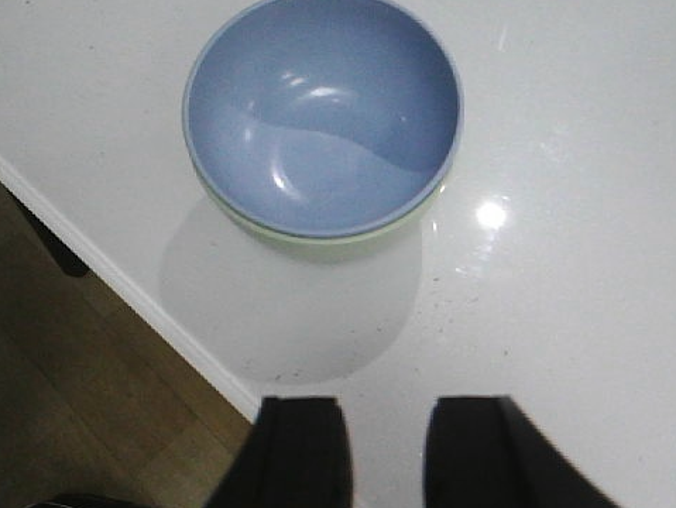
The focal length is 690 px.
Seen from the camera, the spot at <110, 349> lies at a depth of forty-five inches.
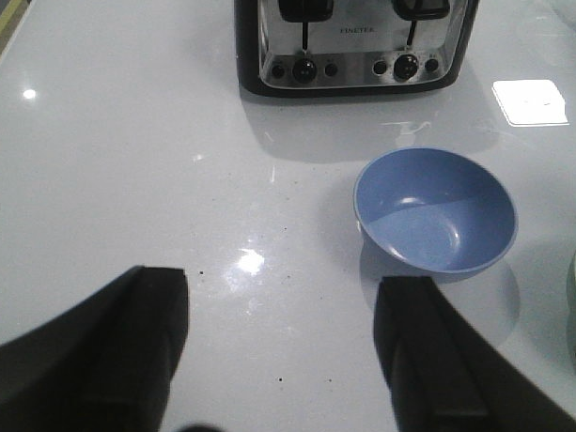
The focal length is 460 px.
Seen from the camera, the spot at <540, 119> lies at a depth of twenty-one inches.
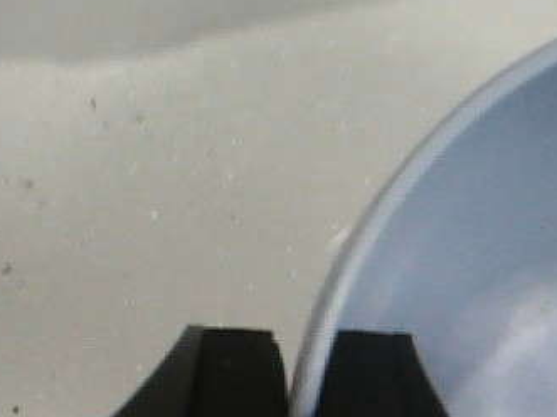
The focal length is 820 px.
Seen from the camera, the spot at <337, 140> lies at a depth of nine inches.
